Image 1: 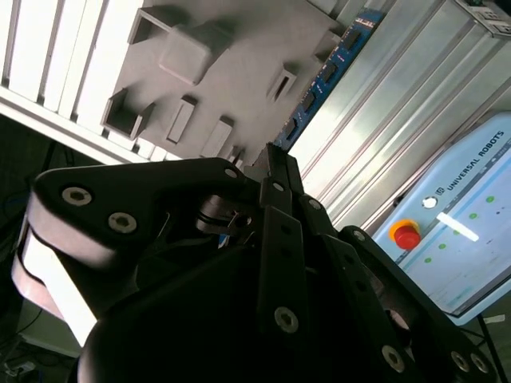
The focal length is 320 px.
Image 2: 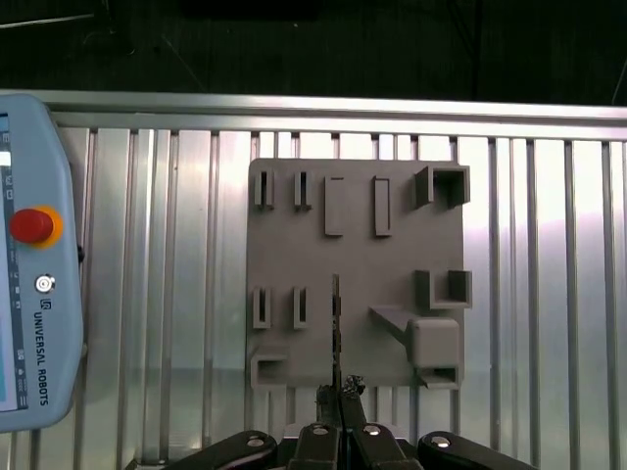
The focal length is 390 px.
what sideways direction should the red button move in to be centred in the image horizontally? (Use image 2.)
Right
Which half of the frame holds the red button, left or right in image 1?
Right
